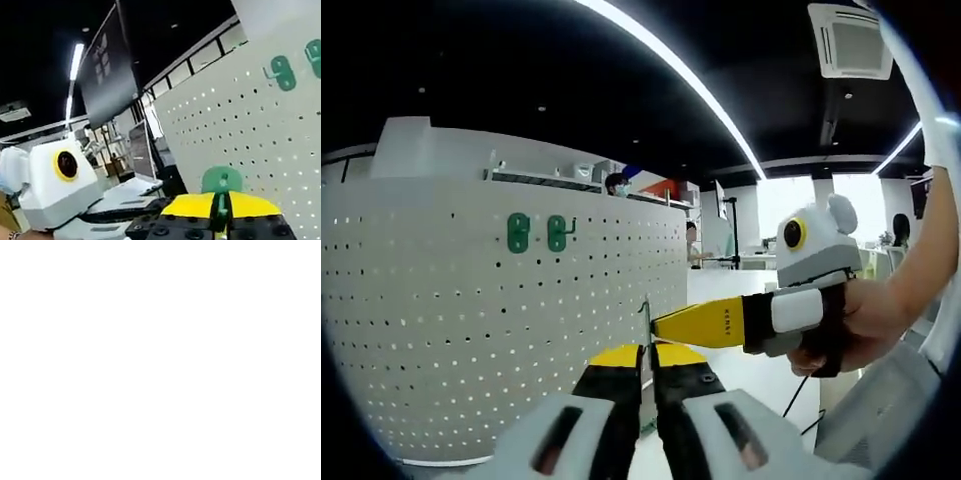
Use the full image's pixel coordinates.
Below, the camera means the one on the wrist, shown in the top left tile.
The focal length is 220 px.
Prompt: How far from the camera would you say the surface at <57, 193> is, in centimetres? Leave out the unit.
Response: 15.1

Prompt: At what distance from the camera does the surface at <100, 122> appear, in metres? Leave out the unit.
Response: 0.995

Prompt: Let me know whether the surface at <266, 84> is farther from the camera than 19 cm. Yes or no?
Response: Yes

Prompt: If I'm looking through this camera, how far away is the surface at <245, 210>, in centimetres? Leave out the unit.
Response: 8.9

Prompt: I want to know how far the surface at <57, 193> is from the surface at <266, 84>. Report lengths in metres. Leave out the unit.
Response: 0.262

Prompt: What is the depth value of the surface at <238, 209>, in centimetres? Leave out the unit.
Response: 9.1

